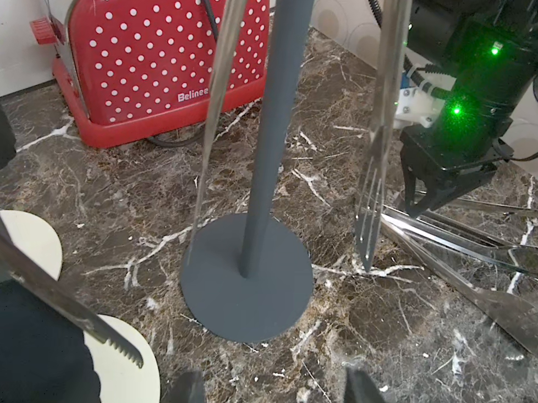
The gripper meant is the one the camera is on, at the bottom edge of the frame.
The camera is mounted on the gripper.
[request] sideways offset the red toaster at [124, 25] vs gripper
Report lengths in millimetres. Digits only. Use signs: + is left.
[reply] 151
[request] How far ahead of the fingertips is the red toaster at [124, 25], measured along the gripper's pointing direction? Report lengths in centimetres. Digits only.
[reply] 34.4
